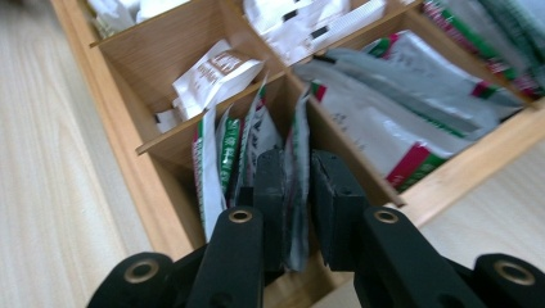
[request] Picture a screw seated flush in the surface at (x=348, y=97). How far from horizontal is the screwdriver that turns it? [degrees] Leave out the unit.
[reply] 18
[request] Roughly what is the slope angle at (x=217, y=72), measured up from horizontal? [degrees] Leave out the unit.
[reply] 30
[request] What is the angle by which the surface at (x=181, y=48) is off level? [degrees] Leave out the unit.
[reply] 89
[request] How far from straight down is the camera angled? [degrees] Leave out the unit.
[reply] 25
